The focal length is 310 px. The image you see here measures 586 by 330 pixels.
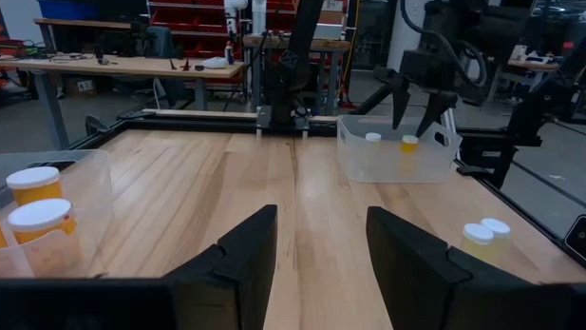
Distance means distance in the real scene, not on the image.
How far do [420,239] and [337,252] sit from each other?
294mm

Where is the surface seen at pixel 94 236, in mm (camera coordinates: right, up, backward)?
(-224, -80, -348)

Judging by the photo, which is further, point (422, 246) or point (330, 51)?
point (330, 51)

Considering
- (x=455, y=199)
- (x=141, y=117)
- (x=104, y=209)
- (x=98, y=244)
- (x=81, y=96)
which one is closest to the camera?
(x=98, y=244)

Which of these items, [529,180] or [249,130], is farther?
[529,180]

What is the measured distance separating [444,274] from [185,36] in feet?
12.064

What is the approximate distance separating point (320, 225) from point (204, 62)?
1.924 m

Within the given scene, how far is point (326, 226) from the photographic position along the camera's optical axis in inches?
15.87

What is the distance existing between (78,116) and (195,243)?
126.18 inches

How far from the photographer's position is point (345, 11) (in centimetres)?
221.6

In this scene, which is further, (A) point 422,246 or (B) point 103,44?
(B) point 103,44

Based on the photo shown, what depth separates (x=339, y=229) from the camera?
0.401 m

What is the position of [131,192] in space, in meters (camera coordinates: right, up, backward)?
(-0.234, -0.040, -0.448)

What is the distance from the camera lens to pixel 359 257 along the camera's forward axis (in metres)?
0.354

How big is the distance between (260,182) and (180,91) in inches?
97.74

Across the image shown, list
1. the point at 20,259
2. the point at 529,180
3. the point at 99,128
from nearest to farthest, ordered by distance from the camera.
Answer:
the point at 20,259
the point at 99,128
the point at 529,180

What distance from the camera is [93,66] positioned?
181.6 cm

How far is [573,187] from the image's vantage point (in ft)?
7.010

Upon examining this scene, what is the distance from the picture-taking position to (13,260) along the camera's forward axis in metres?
0.237

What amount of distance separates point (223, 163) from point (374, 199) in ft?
0.897

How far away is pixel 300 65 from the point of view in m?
0.652

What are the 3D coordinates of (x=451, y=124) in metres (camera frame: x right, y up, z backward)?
(0.332, 0.085, -0.634)

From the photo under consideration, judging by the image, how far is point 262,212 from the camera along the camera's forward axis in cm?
9.9
